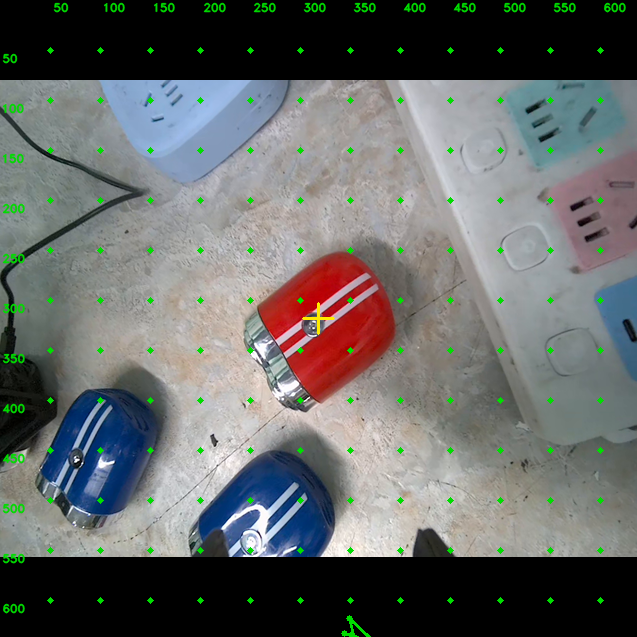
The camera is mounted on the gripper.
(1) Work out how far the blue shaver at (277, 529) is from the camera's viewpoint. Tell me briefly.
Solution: 6.3 inches or so.
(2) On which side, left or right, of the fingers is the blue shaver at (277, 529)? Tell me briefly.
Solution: Left for the blue shaver at (277, 529).
